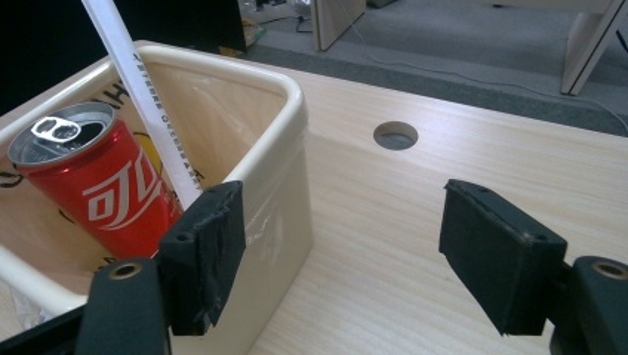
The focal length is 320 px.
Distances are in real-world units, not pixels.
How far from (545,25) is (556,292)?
219.9 cm

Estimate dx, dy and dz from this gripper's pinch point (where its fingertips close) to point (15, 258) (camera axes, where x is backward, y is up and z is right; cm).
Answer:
(-1.9, -2.7, -13.1)

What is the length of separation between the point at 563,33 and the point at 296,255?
2.08 meters

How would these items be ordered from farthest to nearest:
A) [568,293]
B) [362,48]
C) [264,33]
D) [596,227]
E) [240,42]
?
1. [264,33]
2. [362,48]
3. [240,42]
4. [596,227]
5. [568,293]

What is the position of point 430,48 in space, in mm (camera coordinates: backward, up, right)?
(-1673, 676, 609)

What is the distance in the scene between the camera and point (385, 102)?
40.9 centimetres

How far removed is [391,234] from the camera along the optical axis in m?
0.28

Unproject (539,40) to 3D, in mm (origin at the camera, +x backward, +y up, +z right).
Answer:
(-1624, 696, 1151)

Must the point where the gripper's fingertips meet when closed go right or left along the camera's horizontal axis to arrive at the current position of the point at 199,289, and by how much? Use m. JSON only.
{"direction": "left", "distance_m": 0.033}

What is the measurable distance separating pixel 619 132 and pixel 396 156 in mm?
1344

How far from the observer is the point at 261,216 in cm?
16.6

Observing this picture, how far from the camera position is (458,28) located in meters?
1.77

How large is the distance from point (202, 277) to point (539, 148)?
1.227 feet

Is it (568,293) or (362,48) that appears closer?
(568,293)

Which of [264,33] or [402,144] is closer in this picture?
[402,144]

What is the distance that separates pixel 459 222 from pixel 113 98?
24.6 centimetres

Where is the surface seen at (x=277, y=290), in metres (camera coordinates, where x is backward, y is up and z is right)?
(-0.240, -0.085, -0.027)

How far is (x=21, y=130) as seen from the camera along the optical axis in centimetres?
19.2

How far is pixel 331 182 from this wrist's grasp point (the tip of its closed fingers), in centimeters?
21.8

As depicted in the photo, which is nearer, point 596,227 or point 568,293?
point 568,293

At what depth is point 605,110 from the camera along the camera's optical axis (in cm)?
126.2

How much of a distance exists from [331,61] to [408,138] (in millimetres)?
1417

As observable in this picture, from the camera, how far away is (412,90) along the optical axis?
1447 millimetres

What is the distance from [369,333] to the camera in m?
0.23

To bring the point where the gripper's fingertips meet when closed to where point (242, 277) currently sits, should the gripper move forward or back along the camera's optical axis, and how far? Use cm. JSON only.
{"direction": "forward", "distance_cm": 7.3}

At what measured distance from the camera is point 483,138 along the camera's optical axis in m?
0.35

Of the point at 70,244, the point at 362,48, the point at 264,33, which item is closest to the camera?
the point at 70,244
